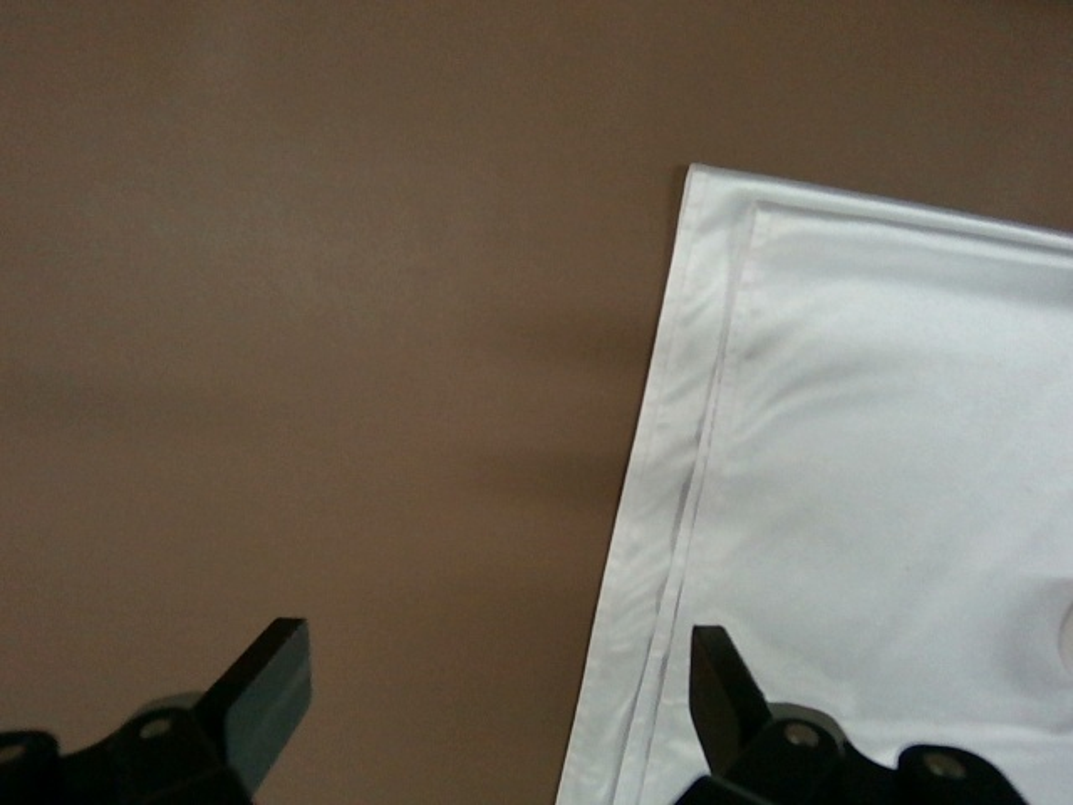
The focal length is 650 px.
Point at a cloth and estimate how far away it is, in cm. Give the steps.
Pixel: (847, 493)
Endpoints: (815, 188), (815, 706)
Span in pixels = 706 - 188 = 518 px
Real span ≈ 36.8 cm
Depth = focal length * real span / span in pixels = 650 * 36.8 / 518 = 46.2 cm
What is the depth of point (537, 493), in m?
0.441
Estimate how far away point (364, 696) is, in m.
0.460
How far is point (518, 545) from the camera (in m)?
0.446
